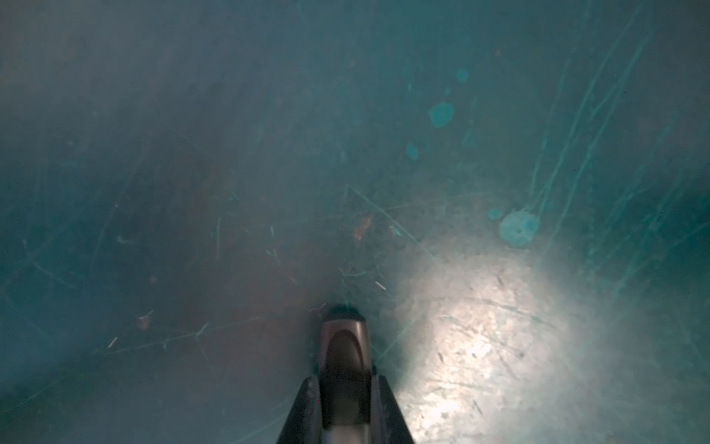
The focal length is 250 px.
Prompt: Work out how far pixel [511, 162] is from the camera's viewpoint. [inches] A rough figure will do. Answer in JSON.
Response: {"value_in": 3}

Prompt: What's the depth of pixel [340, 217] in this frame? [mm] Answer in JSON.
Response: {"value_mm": 90}

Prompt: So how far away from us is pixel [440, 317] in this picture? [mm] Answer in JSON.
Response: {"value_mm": 90}

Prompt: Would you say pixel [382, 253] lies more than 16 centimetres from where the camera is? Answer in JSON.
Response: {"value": false}

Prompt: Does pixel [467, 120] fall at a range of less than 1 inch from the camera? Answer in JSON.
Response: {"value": false}

